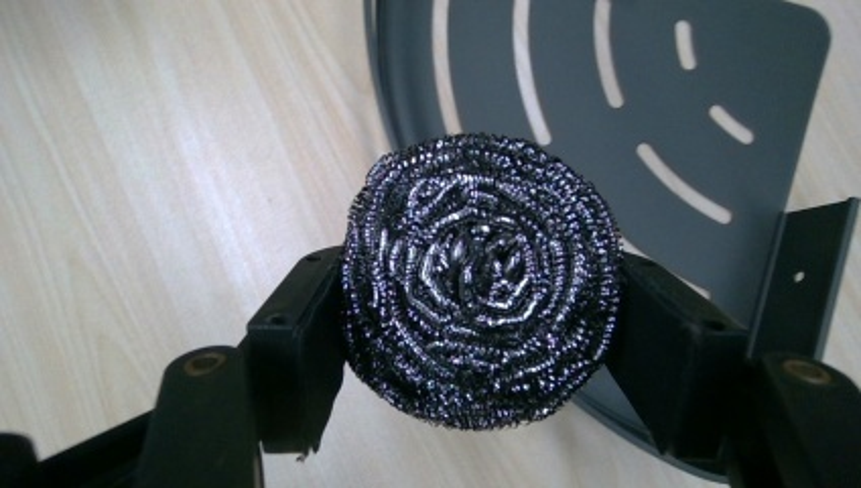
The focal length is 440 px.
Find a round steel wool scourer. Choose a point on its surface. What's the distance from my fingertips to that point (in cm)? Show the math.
Where the fingertips would meet: at (464, 277), depth ≈ 11.2 cm
Round steel wool scourer: at (482, 251), depth ≈ 6.7 cm
Forward = object depth - fingertip depth = 6.7 - 11.2 = -4.5 cm
Right of the fingertips ≈ -0.1 cm
Down from the fingertips ≈ -0.7 cm
Straight-line distance = √(forward² + right² + down²) = √((-4.5)² + (-0.1)² + (-0.7)²) = 4.6 cm
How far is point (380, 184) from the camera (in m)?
0.073
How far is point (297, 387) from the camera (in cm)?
6.2
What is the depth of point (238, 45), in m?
0.221
